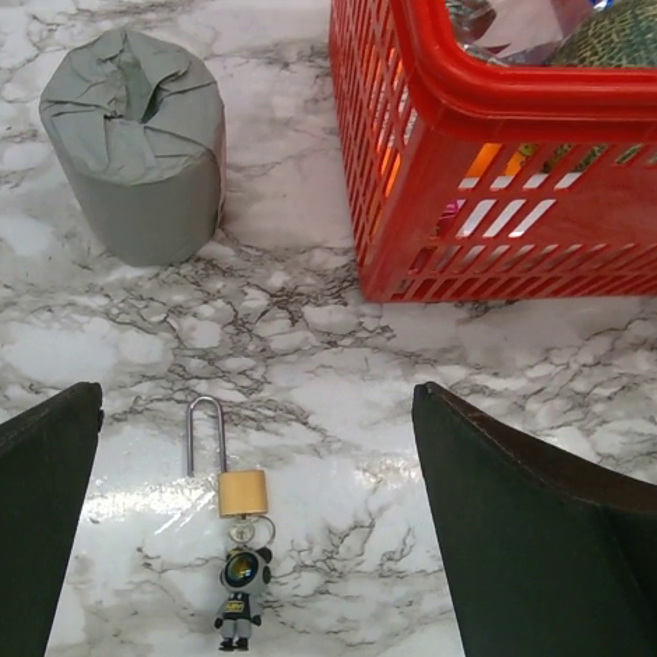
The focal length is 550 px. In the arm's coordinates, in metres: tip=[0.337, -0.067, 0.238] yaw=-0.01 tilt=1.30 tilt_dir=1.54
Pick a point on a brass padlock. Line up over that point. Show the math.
Brass padlock: pixel (242, 495)
Going straight down, the gripper lands at: (238, 497)
Error right in the image: about 0.003 m
Error up in the image: about 0.001 m
Image right, in the arm's axes = (cos(yaw), sin(yaw)) = (cos(-0.01), sin(-0.01)) = (1.000, -0.010)
Image up, in the arm's axes = (-sin(yaw), cos(yaw)) = (0.010, 1.000)
Move = error right * image right + error up * image up = 0.003 * (1.000, -0.010) + 0.001 * (0.010, 1.000) = (0.003, 0.001) m
Target = tip + move = (0.337, -0.067) + (0.003, 0.001) = (0.340, -0.066) m
Length of the move = sqrt(0.003^2 + 0.001^2) = 0.003 m
Already lined up (within 0.02 m)? 0.003 < 0.02, so yes
